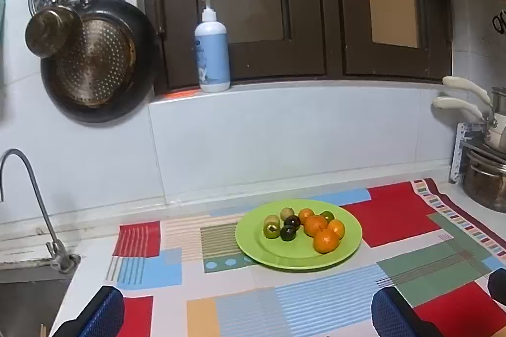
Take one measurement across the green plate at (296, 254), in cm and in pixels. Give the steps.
Physical size ~ 21.6 cm
Edge pixels: (235, 235), (361, 235)
Size in the image = 361 - 235 = 126 px
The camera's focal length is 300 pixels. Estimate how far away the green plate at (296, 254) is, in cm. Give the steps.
Depth = focal length * physical size / size in the image = 300 * 21.6 / 126 = 51.4 cm
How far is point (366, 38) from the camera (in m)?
0.568
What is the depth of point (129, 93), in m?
0.456
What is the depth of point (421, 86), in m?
0.588
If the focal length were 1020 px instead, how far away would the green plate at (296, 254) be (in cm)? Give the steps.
Depth = focal length * physical size / size in the image = 1020 * 21.6 / 126 = 174.9 cm
